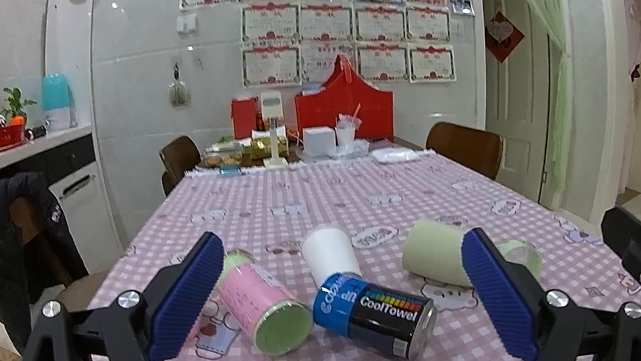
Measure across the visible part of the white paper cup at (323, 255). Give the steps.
Actual size ~ 6.3 cm
Edge pixels: (305, 261), (352, 246)
Size in the image = sqrt((352 - 305)**2 + (261 - 246)**2) = 49 px
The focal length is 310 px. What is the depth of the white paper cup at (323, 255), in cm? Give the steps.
Distance = focal length * actual size / size in the image = 310 * 6.3 / 49 = 39.9 cm
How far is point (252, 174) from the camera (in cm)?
88.7
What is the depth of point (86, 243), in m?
1.023
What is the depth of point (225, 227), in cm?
54.9
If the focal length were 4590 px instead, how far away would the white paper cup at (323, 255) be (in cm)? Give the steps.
Distance = focal length * actual size / size in the image = 4590 * 6.3 / 49 = 590.1 cm
